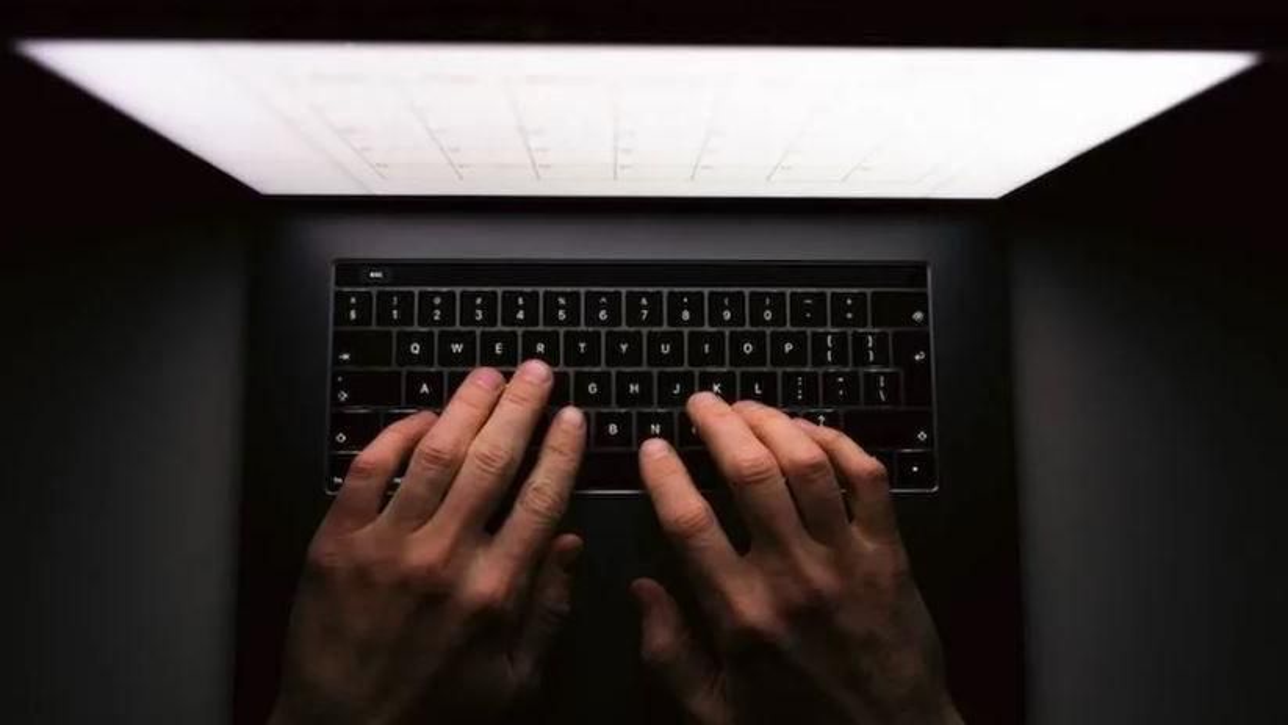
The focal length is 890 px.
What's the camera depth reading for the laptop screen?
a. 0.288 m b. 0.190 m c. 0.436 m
a. 0.288 m
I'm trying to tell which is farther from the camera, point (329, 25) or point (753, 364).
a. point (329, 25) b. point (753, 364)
b. point (753, 364)
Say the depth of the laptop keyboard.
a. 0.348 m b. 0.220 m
a. 0.348 m
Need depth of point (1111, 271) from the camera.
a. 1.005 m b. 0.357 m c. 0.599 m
b. 0.357 m
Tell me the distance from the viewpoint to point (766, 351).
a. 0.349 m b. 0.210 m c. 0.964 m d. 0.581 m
a. 0.349 m
